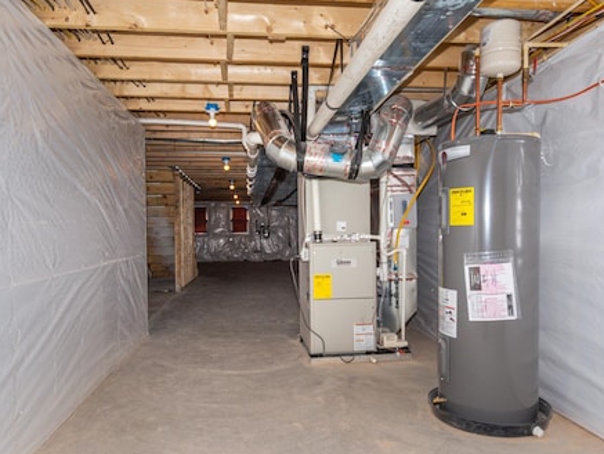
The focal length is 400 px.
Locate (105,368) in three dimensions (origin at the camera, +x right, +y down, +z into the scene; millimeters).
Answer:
(-1395, 1008, 2756)

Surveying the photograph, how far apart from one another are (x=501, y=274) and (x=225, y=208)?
35.1 feet

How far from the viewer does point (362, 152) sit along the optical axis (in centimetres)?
285

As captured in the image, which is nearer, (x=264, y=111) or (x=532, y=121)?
(x=532, y=121)

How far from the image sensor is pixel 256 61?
2680 millimetres

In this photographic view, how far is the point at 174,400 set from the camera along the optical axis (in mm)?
2401

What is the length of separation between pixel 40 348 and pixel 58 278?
14.4 inches

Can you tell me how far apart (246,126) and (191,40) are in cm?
164

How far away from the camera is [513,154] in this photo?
2006 mm

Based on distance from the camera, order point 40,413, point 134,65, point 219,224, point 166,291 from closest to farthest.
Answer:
point 40,413
point 134,65
point 166,291
point 219,224

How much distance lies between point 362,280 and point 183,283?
184 inches

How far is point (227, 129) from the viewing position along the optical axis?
4.41m

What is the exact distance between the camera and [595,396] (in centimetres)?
197

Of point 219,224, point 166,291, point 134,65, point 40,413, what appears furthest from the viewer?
point 219,224

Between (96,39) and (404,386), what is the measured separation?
117 inches

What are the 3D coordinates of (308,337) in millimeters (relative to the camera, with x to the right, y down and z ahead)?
(55, 928, 3304)

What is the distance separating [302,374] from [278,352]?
57cm

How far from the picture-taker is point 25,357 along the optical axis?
1.78 m

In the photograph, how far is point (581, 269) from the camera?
6.82 ft

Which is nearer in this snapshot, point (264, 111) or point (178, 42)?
point (178, 42)

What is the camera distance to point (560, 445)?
73.7 inches

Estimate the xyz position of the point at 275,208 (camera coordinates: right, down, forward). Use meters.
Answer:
(-0.82, -0.56, 12.39)

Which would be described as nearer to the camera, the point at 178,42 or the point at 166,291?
the point at 178,42
